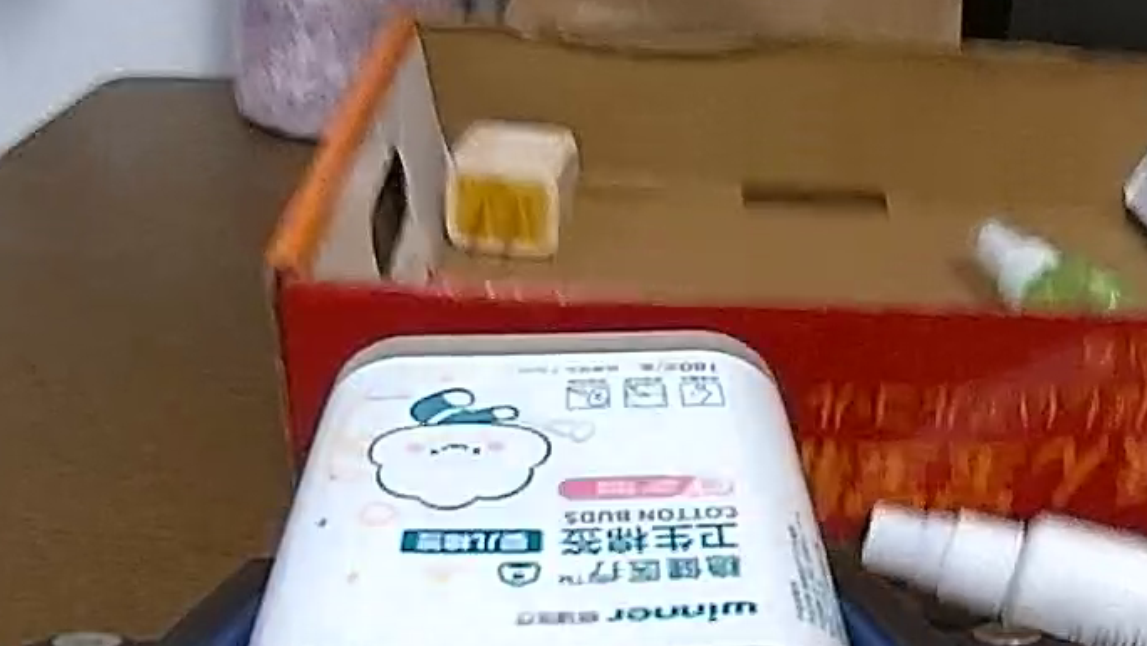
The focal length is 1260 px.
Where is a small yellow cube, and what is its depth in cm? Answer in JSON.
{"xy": [510, 187], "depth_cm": 42.9}
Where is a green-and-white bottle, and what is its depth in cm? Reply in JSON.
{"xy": [1038, 262], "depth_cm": 39.2}
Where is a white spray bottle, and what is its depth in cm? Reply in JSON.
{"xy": [1080, 581], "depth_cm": 24.9}
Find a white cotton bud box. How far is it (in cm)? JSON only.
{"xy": [544, 581], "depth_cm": 11.8}
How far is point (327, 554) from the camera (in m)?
0.122
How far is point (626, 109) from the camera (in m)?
0.482
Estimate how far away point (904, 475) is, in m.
0.283
